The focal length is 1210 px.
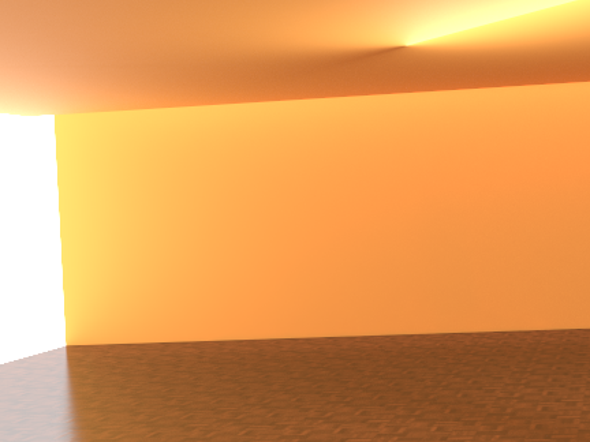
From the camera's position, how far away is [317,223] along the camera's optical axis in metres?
8.93

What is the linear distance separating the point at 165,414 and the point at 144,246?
11.3ft

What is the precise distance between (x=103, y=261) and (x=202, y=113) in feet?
4.44

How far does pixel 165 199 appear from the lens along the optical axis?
363 inches

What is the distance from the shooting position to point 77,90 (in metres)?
7.32

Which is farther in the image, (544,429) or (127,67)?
(127,67)

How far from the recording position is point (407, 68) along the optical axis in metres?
6.78

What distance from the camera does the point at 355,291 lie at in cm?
886

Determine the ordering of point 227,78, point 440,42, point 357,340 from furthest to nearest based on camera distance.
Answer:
point 357,340 > point 227,78 > point 440,42

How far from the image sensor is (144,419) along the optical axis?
586 cm

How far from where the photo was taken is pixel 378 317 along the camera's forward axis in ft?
29.0

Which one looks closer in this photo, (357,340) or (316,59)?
(316,59)

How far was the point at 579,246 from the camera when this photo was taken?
27.7 ft

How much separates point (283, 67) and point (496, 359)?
216 cm

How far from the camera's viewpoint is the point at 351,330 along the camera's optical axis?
8884mm

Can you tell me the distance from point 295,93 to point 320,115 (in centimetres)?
90

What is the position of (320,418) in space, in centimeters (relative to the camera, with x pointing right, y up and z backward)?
(12, -90, -556)

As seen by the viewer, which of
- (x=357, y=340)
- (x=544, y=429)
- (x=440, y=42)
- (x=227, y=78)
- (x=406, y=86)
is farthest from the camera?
(x=357, y=340)

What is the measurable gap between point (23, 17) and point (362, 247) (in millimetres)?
4607

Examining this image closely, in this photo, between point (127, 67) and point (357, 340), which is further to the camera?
point (357, 340)

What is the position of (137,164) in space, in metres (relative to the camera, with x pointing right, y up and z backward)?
(-1.17, 0.43, -9.28)

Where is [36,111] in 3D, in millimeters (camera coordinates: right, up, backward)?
(-1765, 758, -8608)

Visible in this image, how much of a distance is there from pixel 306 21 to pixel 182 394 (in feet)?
8.14
